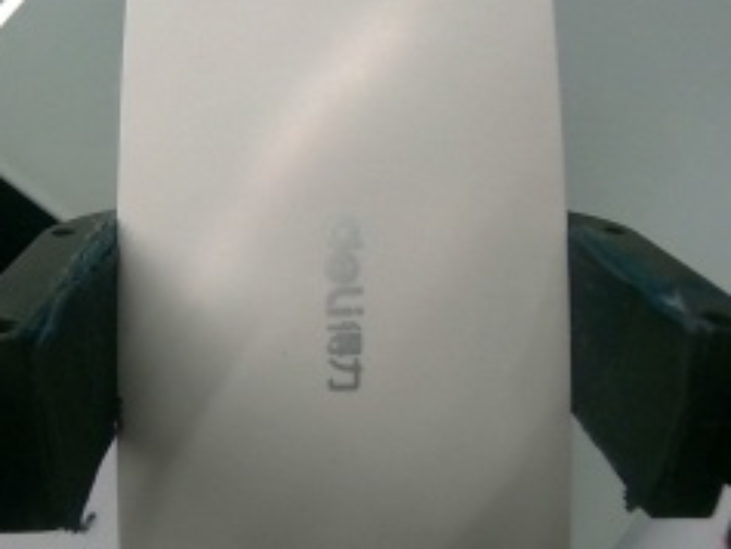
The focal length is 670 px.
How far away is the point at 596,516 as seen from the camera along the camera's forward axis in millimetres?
194

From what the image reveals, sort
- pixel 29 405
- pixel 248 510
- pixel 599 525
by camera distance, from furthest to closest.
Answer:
pixel 599 525
pixel 248 510
pixel 29 405

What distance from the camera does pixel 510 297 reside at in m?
0.094

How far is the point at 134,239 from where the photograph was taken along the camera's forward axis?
9.1cm

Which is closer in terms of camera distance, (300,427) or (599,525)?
(300,427)

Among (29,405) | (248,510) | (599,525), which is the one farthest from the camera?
(599,525)

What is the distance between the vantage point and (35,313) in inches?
2.69

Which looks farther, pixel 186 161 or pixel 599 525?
pixel 599 525

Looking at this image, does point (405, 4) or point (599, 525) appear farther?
point (599, 525)

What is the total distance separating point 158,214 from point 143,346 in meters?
0.019

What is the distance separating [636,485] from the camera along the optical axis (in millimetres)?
79

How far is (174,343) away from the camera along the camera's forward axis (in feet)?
0.297

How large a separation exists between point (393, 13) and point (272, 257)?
0.037 metres

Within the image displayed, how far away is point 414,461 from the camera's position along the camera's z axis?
92mm

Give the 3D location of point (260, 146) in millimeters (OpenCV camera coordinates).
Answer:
(-15, -17, 92)

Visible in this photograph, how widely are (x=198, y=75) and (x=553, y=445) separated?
0.070 metres

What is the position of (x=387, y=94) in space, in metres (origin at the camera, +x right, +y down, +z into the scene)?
(0.003, -0.024, 0.093)

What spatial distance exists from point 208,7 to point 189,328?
4.4 cm

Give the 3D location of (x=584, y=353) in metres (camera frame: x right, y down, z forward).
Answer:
(0.029, 0.011, 0.092)

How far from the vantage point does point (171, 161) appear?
0.298 feet

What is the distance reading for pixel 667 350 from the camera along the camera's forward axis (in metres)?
0.073

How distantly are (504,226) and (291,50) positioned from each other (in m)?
0.038

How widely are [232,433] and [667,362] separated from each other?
54 mm
